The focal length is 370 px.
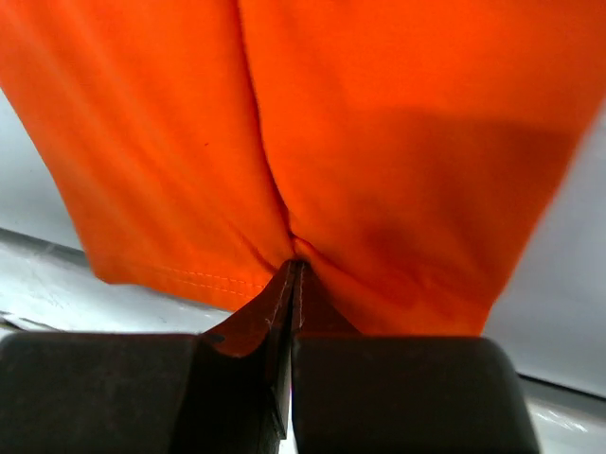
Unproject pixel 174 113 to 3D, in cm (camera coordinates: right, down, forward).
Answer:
(-4.5, -3.6, 12.2)

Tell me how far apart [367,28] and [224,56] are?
4.2 centimetres

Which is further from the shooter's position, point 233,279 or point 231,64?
point 233,279

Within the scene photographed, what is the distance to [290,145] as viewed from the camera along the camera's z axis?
0.115 metres

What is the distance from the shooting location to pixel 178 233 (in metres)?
0.158

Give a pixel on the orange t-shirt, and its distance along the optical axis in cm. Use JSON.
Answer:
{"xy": [380, 113], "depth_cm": 10.2}

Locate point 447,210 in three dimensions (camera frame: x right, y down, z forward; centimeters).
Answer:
(4.0, -0.4, 11.0)

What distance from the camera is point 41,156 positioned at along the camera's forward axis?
0.520 ft

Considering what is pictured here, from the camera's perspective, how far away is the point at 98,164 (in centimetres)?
15.0

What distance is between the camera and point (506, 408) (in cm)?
3.0

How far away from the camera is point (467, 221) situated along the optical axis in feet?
0.361

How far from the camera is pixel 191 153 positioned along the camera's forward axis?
12.8 cm

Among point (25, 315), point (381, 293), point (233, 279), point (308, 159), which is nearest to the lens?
point (308, 159)

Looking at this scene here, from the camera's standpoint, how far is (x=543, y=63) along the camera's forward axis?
0.084 meters

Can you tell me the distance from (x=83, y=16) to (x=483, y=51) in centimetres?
11.7

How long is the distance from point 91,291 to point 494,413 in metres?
0.249

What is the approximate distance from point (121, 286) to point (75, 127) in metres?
0.099

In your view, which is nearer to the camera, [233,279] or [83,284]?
[233,279]
